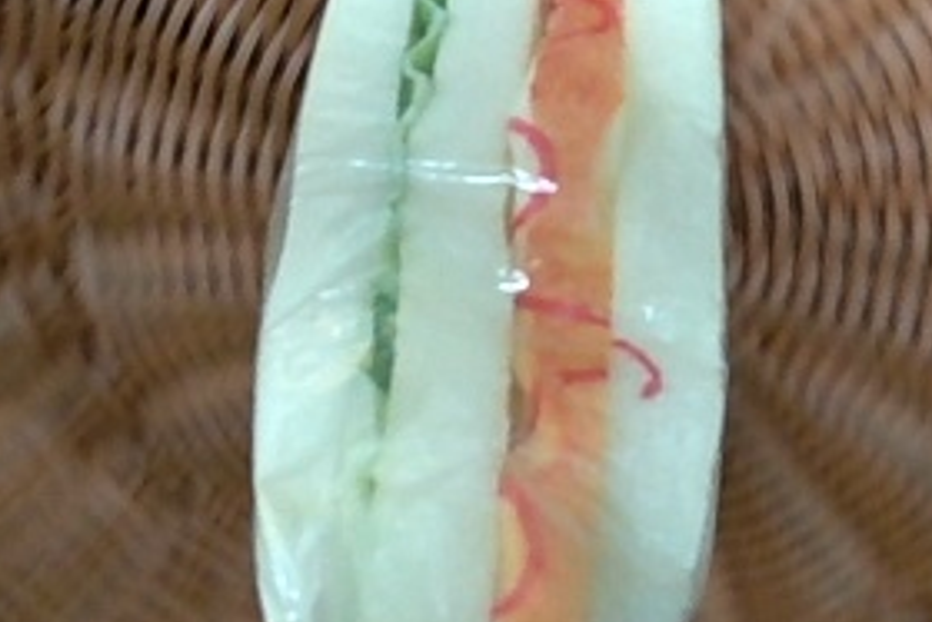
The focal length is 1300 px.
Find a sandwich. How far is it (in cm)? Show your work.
Pixel: (507, 367)
Edge pixels: (257, 399), (723, 399)
Span in the image = 723 - 257 = 466 px
Physical span ~ 4.8 cm
Depth = focal length * physical span / span in the image = 1300 * 4.8 / 466 = 13.4 cm
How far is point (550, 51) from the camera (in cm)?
15.0
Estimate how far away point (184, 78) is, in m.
0.249
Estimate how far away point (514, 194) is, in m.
0.140
